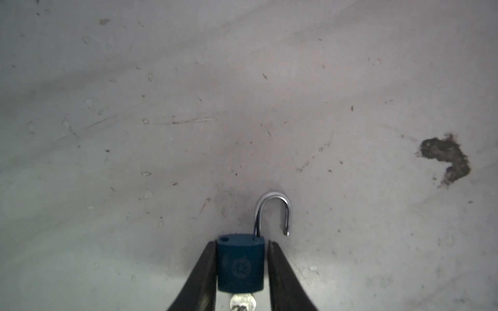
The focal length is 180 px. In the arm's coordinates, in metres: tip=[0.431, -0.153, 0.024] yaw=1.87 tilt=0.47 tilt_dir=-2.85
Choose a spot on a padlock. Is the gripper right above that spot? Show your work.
Padlock: pixel (241, 248)
Where the gripper would land: (243, 254)
Error right in the picture ~ 0.000 m
Error up in the picture ~ 0.006 m
Picture right, in the arm's axes = (cos(yaw), sin(yaw)) = (cos(1.87), sin(1.87)) = (-0.295, 0.956)
Picture up, in the arm's axes = (-sin(yaw), cos(yaw)) = (-0.956, -0.295)
Move = error right * picture right + error up * picture up = 0.000 * (-0.295, 0.956) + 0.006 * (-0.956, -0.295) = (-0.006, -0.002) m
Target = tip + move = (0.431, -0.153) + (-0.006, -0.002) = (0.425, -0.155) m
Distance to move = sqrt((-0.006)**2 + (-0.002)**2) = 0.006 m
Lined up (within 0.02 m)? 0.006 < 0.02, so yes
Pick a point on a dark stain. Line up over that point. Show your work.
Dark stain: pixel (443, 150)
Where the gripper would land: (243, 254)
Error right in the picture ~ 0.112 m
Error up in the picture ~ 0.052 m
Picture right, in the arm's axes = (cos(yaw), sin(yaw)) = (cos(1.87), sin(1.87)) = (-0.295, 0.956)
Picture up, in the arm's axes = (-sin(yaw), cos(yaw)) = (-0.956, -0.295)
Move = error right * picture right + error up * picture up = 0.112 * (-0.295, 0.956) + 0.052 * (-0.956, -0.295) = (-0.083, 0.092) m
Target = tip + move = (0.431, -0.153) + (-0.083, 0.092) = (0.348, -0.061) m
Distance to move = sqrt((-0.083)**2 + 0.092**2) = 0.124 m
Lined up before moving (within 0.02 m)? 0.124 >= 0.02, so no
